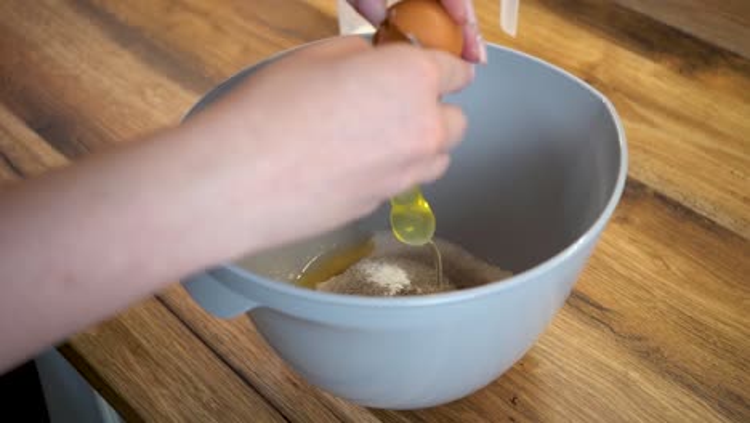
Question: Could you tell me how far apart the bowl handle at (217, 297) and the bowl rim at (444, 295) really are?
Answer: 0.136m

